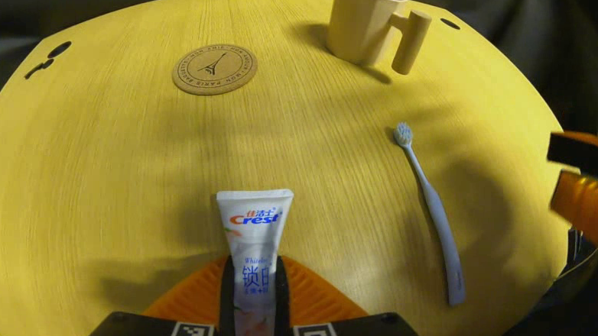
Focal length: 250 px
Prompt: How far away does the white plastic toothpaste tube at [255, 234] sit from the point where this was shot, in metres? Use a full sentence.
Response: Seen from the camera, the white plastic toothpaste tube at [255, 234] lies at a depth of 0.128 m.

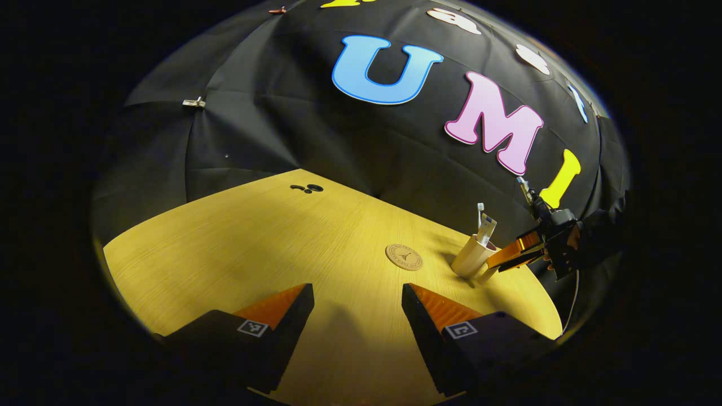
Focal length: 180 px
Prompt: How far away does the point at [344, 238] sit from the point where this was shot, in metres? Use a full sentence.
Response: Seen from the camera, the point at [344, 238] lies at a depth of 0.348 m.

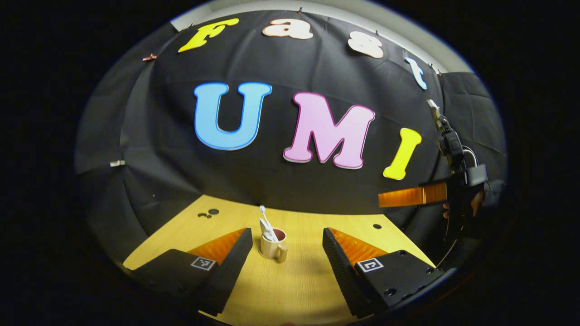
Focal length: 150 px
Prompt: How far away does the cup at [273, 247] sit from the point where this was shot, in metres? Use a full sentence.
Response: Seen from the camera, the cup at [273, 247] lies at a depth of 0.378 m.

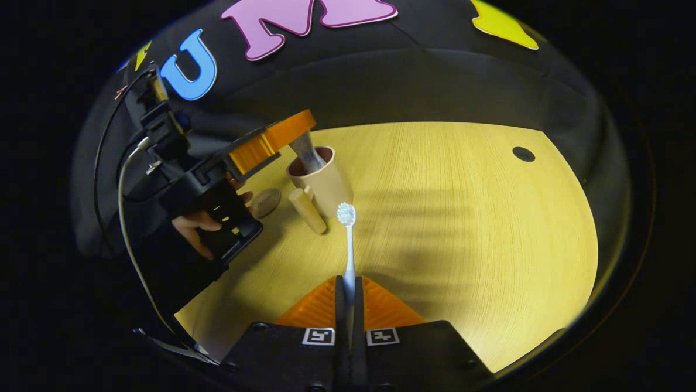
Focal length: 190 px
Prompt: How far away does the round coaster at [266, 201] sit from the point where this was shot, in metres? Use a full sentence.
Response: Seen from the camera, the round coaster at [266, 201] lies at a depth of 0.390 m.

